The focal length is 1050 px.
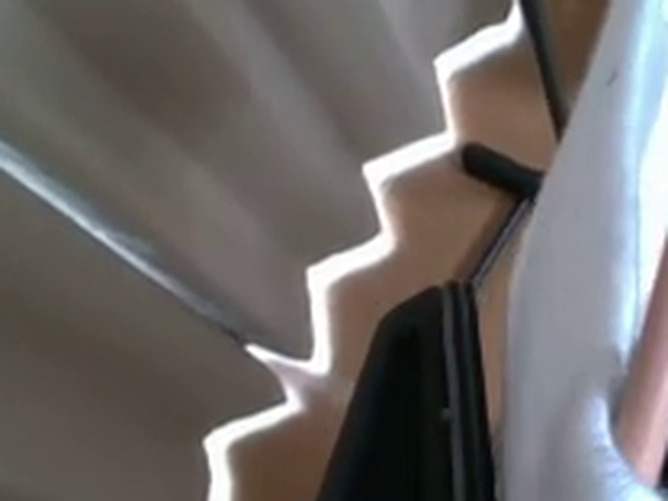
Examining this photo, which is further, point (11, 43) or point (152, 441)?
point (152, 441)

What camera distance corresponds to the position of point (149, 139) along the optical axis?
112.3cm

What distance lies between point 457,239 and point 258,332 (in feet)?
1.129

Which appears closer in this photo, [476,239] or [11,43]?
[11,43]

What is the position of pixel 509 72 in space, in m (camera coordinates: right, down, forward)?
(0.271, -0.270, 1.614)

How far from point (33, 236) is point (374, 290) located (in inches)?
25.66

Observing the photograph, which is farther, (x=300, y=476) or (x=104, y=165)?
(x=300, y=476)

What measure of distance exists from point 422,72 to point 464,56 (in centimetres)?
21.6

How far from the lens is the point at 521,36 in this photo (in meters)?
1.628

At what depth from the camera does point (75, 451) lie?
1.191 m

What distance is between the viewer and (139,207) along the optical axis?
107.7cm

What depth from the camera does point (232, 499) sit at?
4.919 feet

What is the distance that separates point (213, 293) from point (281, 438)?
1.136 ft

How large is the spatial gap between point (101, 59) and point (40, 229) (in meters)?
0.172

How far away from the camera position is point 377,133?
4.978 ft

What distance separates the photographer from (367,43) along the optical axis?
133.0 centimetres

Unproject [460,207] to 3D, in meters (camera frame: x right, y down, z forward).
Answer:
(0.191, -0.063, 1.553)

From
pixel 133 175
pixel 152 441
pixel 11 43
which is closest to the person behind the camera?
pixel 11 43

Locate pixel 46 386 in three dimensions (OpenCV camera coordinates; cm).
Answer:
(-30.0, 14.6, 111.9)

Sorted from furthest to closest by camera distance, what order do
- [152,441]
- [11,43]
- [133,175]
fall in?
[152,441], [133,175], [11,43]

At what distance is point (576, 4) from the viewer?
5.272 feet

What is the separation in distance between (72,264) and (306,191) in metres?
0.391

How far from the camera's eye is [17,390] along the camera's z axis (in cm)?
107.9
